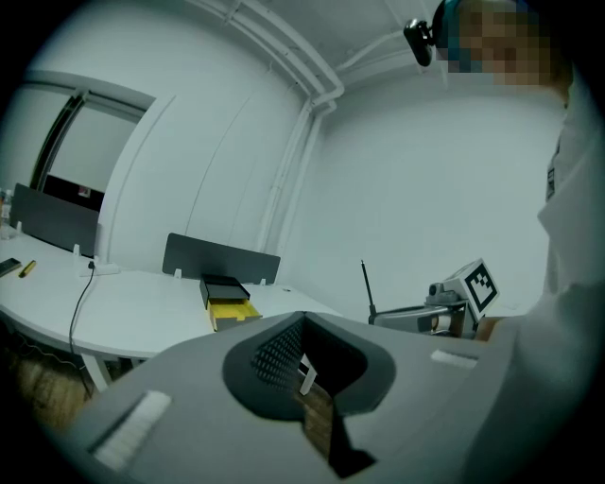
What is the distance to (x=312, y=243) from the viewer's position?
1.32m

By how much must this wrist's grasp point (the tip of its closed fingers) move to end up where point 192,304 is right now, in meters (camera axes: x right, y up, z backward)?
(-0.482, -0.221, -0.383)

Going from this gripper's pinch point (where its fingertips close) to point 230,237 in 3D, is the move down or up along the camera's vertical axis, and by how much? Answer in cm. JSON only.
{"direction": "up", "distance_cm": 7.8}

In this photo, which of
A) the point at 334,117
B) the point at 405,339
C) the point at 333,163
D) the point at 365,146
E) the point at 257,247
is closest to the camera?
the point at 405,339

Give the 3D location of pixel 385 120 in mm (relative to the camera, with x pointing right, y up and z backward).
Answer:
(851, 1250, -1090)

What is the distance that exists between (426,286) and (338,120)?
2075 mm

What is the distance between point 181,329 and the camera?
0.33 m

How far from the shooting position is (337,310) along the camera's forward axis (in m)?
1.01

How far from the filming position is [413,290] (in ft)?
2.39

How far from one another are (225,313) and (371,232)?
1035mm

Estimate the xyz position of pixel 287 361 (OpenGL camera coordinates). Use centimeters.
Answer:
(-0.9, -7.5, -7.3)

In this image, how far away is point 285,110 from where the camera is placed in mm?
1137

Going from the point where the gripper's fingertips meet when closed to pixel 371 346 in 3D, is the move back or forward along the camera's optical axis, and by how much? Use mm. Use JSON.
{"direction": "back", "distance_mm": 58}

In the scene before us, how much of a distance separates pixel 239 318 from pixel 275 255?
2.501 ft

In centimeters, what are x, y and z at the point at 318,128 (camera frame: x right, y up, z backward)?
(17.8, 132.3, -140.7)

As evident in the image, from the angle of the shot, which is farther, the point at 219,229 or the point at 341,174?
the point at 341,174

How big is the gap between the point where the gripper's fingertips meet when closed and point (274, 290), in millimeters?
1034

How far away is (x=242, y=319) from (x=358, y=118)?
2.14 m

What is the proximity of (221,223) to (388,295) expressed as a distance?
1236 millimetres

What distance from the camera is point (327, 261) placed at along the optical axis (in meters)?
1.17

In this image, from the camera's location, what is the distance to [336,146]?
1437 millimetres

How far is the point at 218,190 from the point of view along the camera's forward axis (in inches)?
34.76

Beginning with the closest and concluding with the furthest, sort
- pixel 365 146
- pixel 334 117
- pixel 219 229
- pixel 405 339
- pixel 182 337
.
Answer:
pixel 405 339 → pixel 182 337 → pixel 219 229 → pixel 365 146 → pixel 334 117

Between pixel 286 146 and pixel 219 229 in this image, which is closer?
pixel 219 229

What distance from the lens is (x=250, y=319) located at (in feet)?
1.63

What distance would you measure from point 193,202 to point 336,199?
1.14 metres

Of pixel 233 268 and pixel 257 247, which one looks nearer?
pixel 233 268
